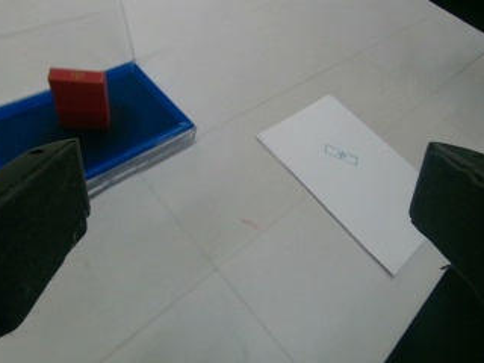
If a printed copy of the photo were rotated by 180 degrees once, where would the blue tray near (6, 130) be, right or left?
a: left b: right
b
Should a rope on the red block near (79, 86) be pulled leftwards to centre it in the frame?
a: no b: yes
a
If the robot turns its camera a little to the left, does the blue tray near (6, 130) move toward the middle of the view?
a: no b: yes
b
